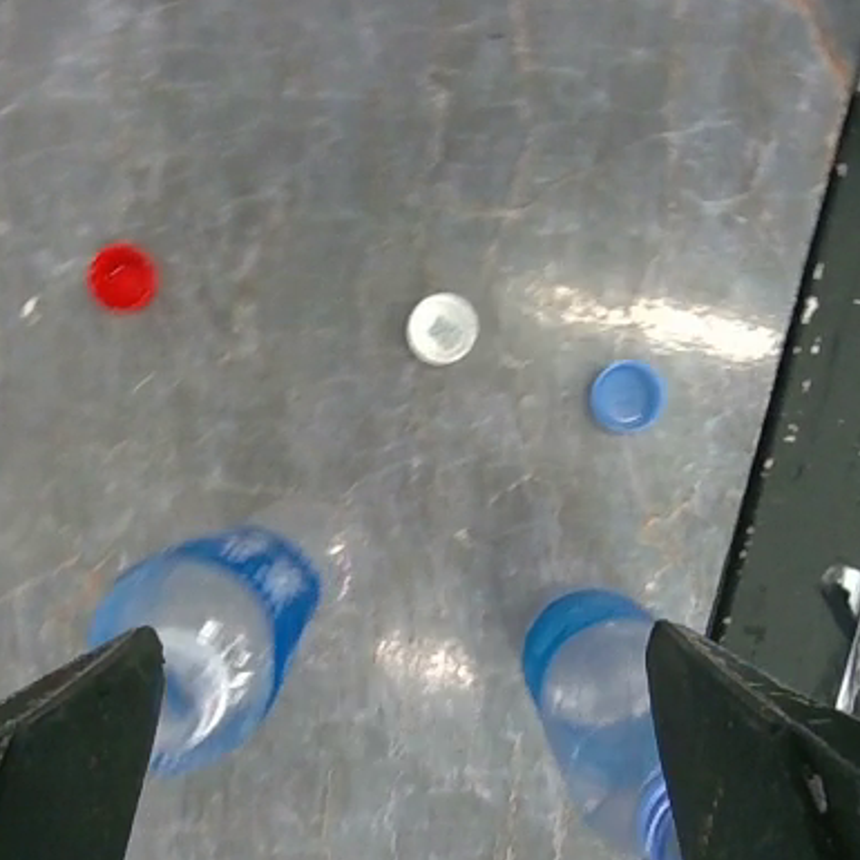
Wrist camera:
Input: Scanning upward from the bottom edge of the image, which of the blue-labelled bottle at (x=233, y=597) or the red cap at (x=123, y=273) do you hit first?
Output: the blue-labelled bottle
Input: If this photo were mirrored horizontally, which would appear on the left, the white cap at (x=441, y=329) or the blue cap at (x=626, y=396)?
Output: the blue cap
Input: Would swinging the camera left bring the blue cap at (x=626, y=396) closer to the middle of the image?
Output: no
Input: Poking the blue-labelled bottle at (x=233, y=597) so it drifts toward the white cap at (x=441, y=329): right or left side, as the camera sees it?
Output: left
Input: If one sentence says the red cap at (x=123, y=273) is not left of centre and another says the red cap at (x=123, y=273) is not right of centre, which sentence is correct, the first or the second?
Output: the second
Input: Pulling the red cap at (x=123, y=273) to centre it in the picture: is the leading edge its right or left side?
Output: right
